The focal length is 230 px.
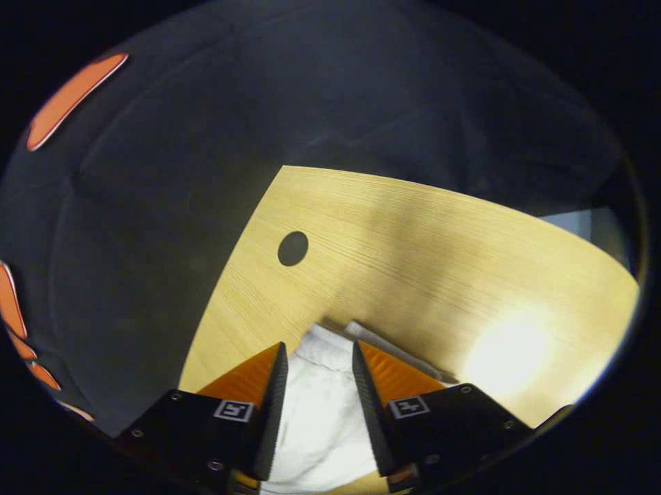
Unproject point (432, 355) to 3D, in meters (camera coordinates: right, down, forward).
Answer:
(0.100, 0.116, 0.171)

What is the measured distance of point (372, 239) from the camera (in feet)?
0.831

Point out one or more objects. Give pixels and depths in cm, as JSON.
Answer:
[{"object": "table", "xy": [421, 261], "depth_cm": 21.5}, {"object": "trousers", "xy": [321, 412], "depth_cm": 18.5}]

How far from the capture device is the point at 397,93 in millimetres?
331

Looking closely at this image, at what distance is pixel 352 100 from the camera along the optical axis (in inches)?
13.39

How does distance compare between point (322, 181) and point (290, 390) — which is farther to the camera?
point (322, 181)

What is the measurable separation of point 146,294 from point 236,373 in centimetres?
27.8

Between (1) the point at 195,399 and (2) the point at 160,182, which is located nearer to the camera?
(1) the point at 195,399

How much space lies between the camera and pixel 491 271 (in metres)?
0.173

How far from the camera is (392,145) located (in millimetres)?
442

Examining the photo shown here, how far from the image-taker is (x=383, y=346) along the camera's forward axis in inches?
7.35

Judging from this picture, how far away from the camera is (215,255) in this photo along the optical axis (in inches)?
13.78

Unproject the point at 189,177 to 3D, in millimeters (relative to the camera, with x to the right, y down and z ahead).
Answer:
(-188, -110, 241)

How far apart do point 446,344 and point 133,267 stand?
0.394 m

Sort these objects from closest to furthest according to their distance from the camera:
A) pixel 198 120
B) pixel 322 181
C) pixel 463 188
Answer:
pixel 198 120 < pixel 322 181 < pixel 463 188

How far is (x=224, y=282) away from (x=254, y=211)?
163 millimetres

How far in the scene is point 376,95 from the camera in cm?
33.3

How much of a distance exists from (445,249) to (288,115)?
349 millimetres
